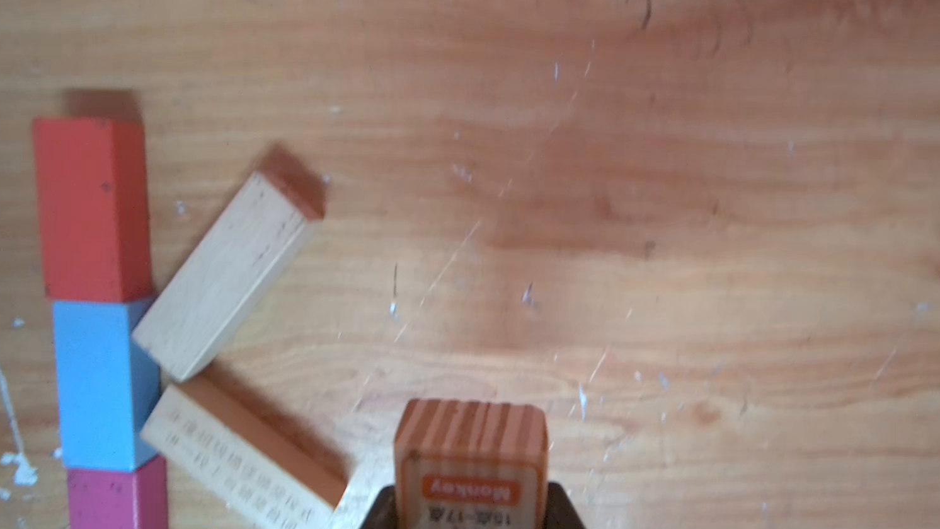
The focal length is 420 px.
If the robot picked up the printed Monkey block near (470,526), it would carry it to the red block near (91,209) by moving it to the left in the frame.
Left/right direction to push the blue block near (98,382) to the printed Monkey block near (470,526): right.
Compared with the printed Monkey block near (470,526), the blue block near (98,382) is, in distance from the camera, farther.
